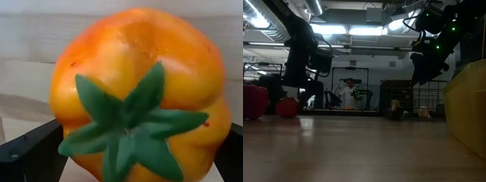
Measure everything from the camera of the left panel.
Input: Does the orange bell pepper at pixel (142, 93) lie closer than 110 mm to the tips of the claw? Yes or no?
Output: yes
